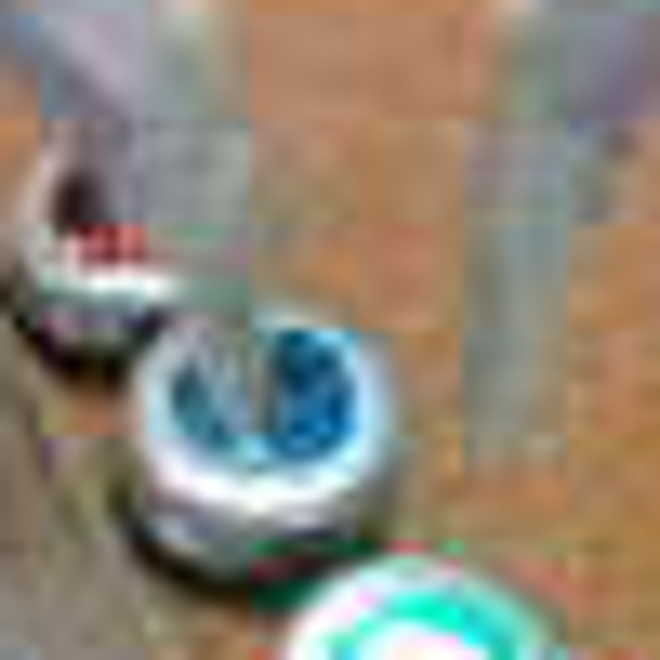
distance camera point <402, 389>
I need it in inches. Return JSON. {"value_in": 15.3}
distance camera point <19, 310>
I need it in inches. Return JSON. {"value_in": 15.1}
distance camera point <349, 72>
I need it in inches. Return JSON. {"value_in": 18.8}
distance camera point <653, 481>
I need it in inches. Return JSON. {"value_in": 14.6}
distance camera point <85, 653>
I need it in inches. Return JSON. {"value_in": 19.0}
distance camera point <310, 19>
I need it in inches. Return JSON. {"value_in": 19.5}
